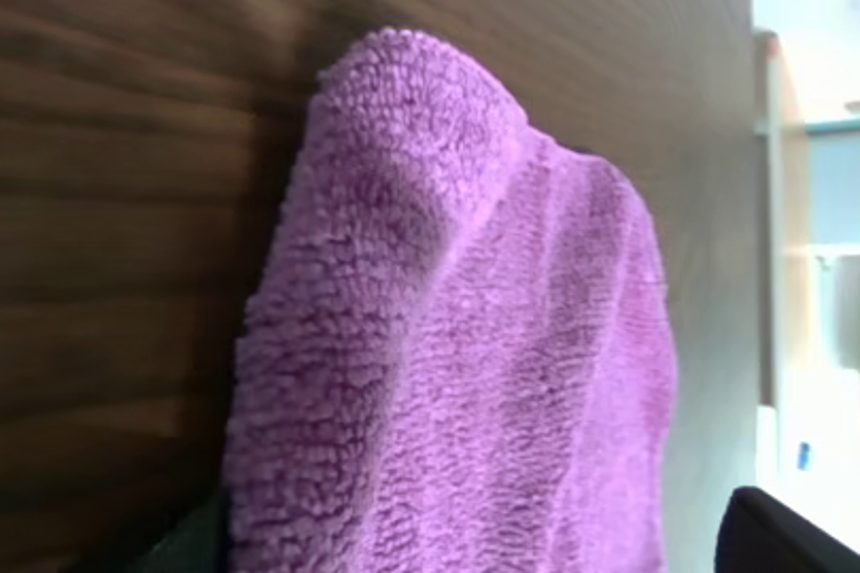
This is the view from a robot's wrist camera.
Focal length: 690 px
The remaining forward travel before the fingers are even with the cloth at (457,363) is 61 mm.
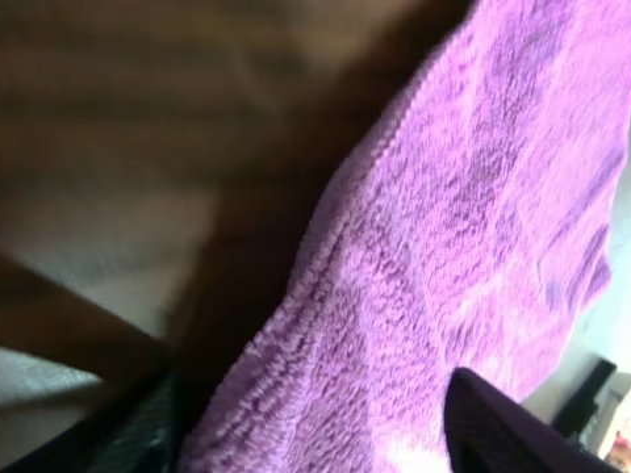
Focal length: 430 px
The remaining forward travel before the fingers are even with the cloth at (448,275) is 58 mm.
